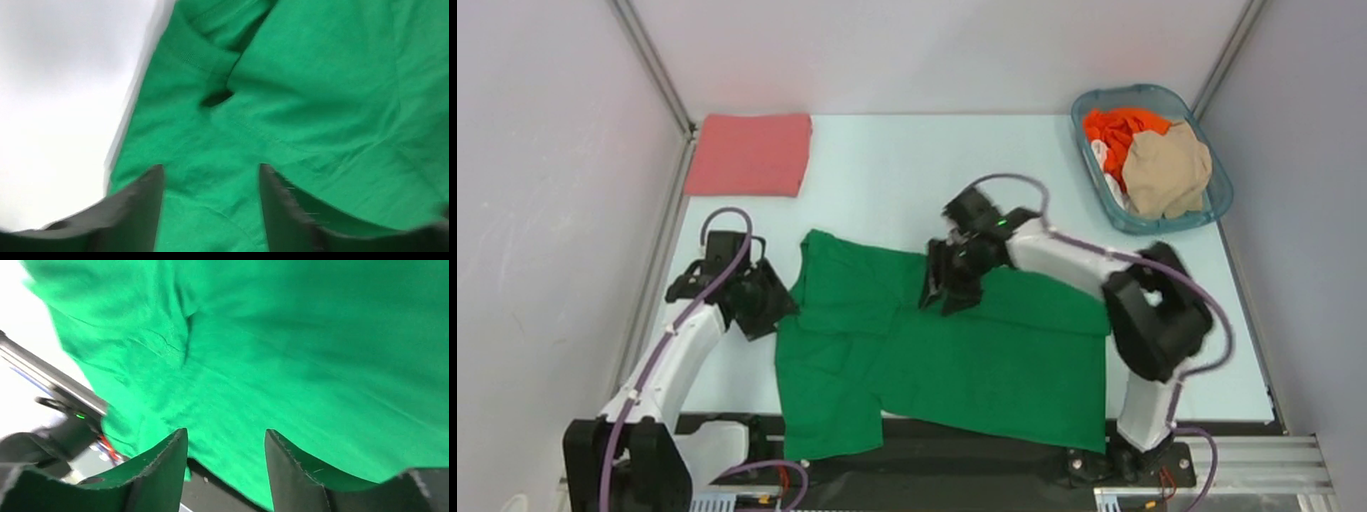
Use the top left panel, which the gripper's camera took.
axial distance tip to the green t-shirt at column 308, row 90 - 3.6 inches
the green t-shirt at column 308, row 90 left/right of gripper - right
